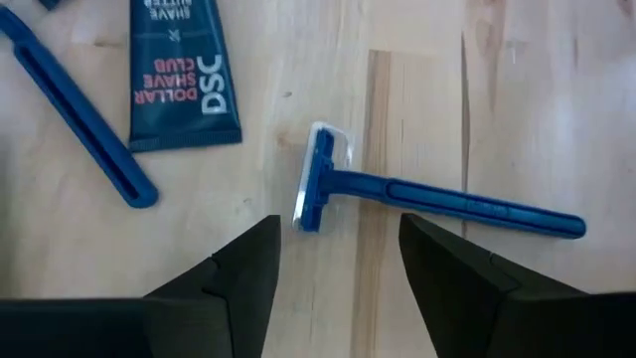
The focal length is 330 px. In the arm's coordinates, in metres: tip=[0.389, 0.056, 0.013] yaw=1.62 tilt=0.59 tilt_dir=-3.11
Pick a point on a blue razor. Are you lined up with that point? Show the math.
Blue razor: at (436, 199)
Going straight down, the gripper lands at: (342, 236)
Gap right in the picture ≈ 0.037 m
Gap up in the picture ≈ 0.013 m
Picture right, in the arm's axes = (cos(yaw), sin(yaw)) = (cos(1.62), sin(1.62)) = (-0.049, 0.999)
Picture up, in the arm's axes = (-sin(yaw), cos(yaw)) = (-0.999, -0.049)
Move = gap right × picture right + gap up × picture up = 0.037 × (-0.049, 0.999) + 0.013 × (-0.999, -0.049) = (-0.015, 0.036) m
New position = tip + move = (0.389, 0.056) + (-0.015, 0.036) = (0.374, 0.092) m
Distance to move = √((-0.015)² + 0.036²) = 0.039 m
Lined up (within 0.02 m)? 0.039 ≥ 0.02, so no
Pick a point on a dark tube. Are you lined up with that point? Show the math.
Dark tube: at (184, 86)
Going straight down, the gripper lands at: (342, 236)
Gap right in the picture ≈ -0.064 m
Gap up in the picture ≈ 0.058 m
Picture right, in the arm's axes = (cos(yaw), sin(yaw)) = (cos(1.62), sin(1.62)) = (-0.049, 0.999)
Picture up, in the arm's axes = (-sin(yaw), cos(yaw)) = (-0.999, -0.049)
Move = gap right × picture right + gap up × picture up = -0.064 × (-0.049, 0.999) + 0.058 × (-0.999, -0.049) = (-0.055, -0.067) m
New position = tip + move = (0.389, 0.056) + (-0.055, -0.067) = (0.334, -0.011) m
Distance to move = √((-0.055)² + (-0.067)²) = 0.087 m
Lined up (within 0.02 m)? 0.087 ≥ 0.02, so no
